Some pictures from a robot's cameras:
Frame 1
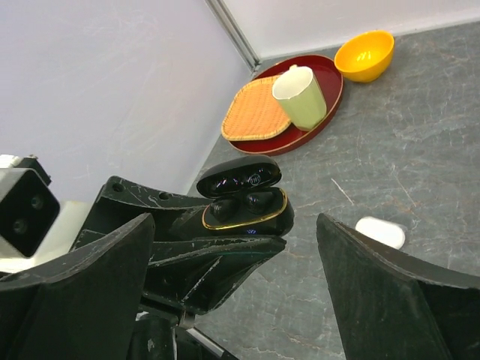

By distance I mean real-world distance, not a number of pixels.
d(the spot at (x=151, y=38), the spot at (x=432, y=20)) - 61.0 centimetres
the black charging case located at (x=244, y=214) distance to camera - 17.1 centimetres
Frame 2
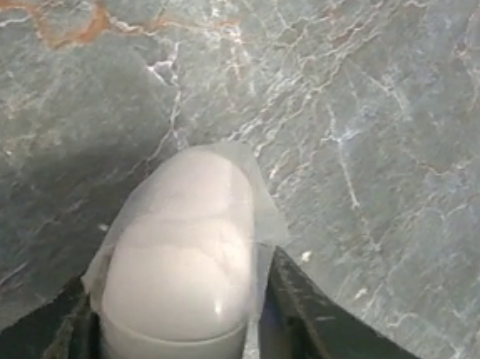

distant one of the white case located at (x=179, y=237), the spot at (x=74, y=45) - The spot at (x=74, y=45)
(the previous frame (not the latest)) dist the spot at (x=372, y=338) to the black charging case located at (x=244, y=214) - 9.4 centimetres
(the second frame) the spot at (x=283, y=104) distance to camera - 17.5 centimetres
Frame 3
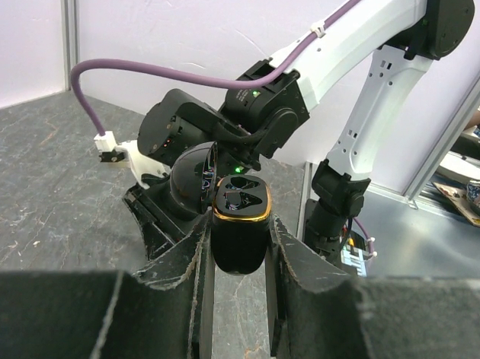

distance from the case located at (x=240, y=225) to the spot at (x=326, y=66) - 24.8 centimetres
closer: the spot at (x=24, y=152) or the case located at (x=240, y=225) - The case located at (x=240, y=225)
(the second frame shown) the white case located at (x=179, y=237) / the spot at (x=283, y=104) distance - 7.2 centimetres
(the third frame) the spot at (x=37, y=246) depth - 40.0 centimetres
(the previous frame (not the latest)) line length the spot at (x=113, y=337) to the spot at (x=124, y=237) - 1.8 centimetres
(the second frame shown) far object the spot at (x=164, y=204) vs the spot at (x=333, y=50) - The spot at (x=333, y=50)
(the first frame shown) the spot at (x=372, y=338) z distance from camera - 8.9 centimetres
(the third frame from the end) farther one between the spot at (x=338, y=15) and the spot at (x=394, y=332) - The spot at (x=338, y=15)
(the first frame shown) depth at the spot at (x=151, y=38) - 68.6 centimetres
